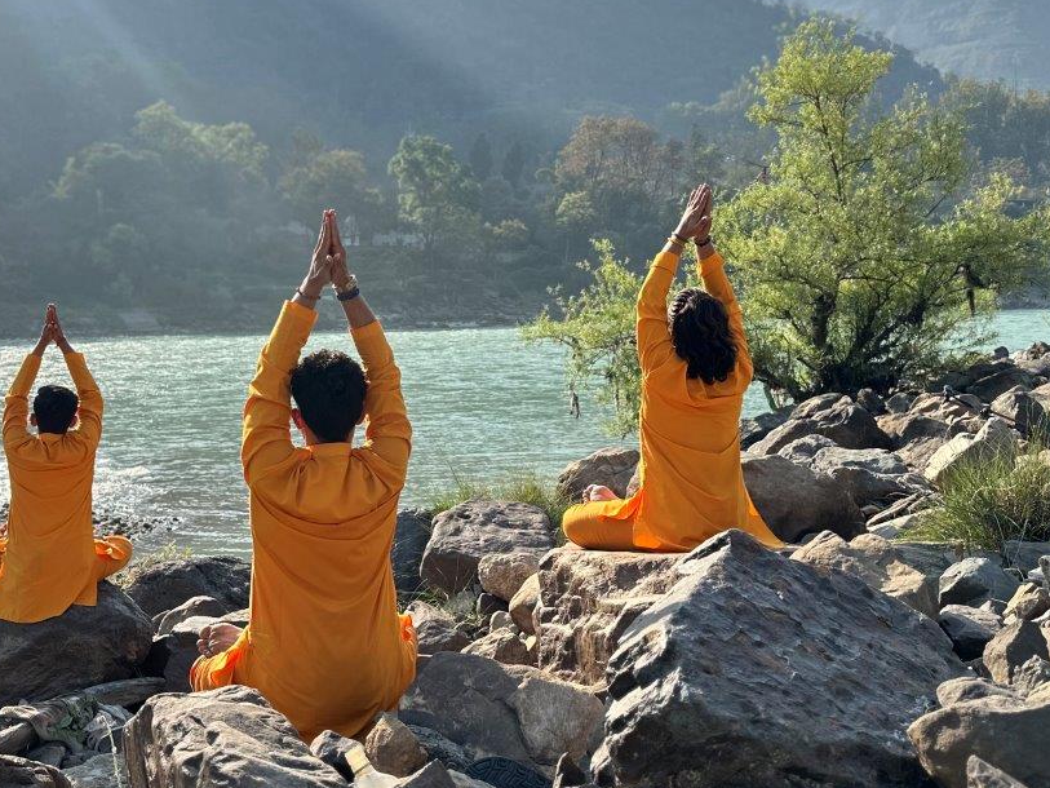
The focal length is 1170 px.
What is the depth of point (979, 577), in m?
4.566
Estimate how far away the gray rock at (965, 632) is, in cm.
394.3
